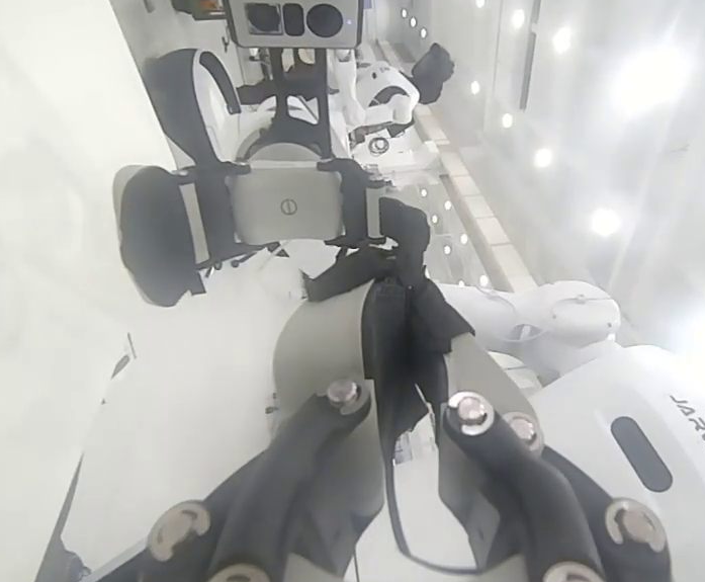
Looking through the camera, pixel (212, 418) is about 2.49 meters away.
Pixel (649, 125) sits 3.93 meters from the camera.
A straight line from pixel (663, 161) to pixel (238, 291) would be 3.93 meters long.
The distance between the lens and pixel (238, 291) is 3.22 meters.
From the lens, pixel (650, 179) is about 4.00 meters away.
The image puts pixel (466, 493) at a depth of 0.08 meters.
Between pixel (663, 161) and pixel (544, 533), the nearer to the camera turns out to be pixel (544, 533).
